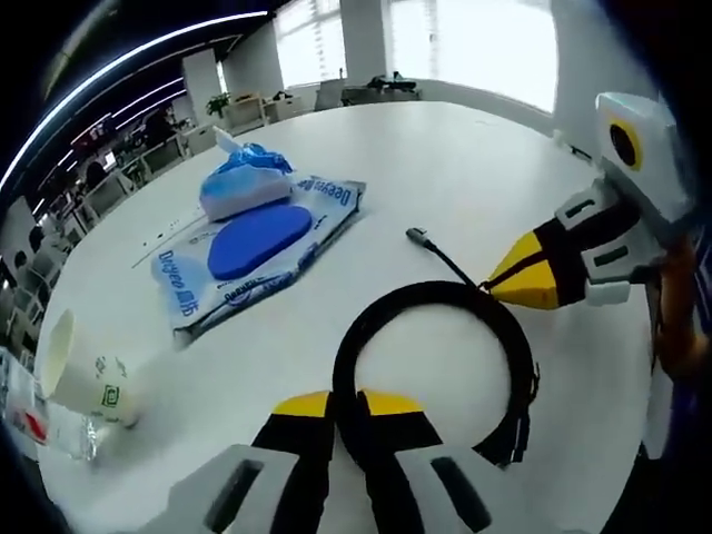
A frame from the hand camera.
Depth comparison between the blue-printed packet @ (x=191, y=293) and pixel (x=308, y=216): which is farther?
pixel (x=308, y=216)

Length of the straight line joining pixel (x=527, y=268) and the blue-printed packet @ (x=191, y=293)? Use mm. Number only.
257

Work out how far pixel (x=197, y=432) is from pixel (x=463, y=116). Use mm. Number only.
1243

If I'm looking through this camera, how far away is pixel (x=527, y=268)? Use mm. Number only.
121

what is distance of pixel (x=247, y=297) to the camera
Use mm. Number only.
171

